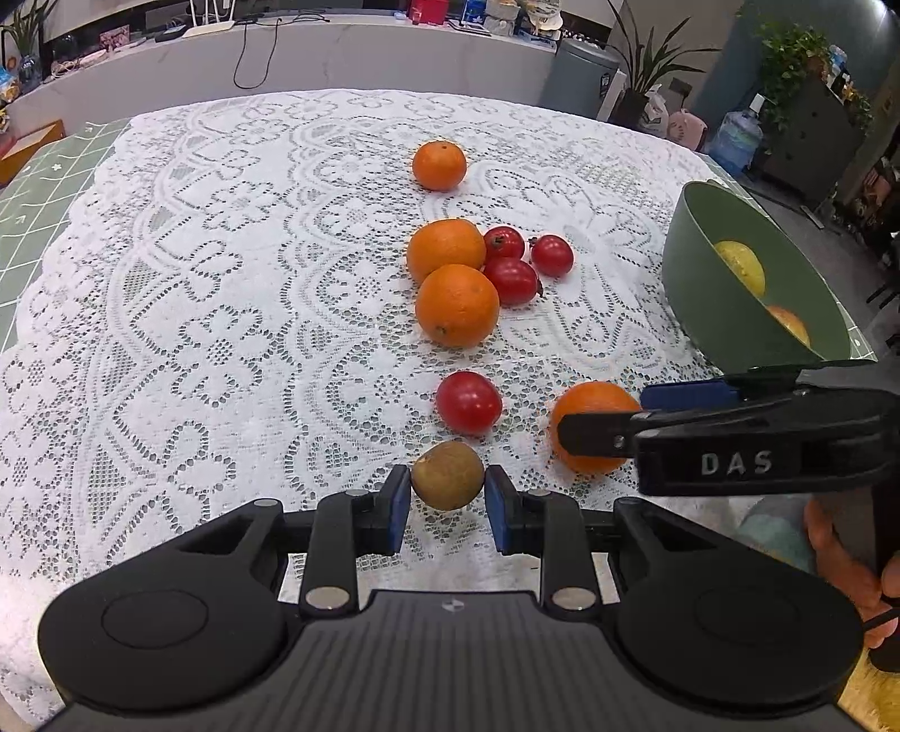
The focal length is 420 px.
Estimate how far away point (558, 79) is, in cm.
133.3
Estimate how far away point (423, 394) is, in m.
0.219
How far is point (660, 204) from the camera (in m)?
0.414
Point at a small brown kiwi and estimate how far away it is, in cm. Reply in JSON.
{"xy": [448, 474], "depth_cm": 14.3}
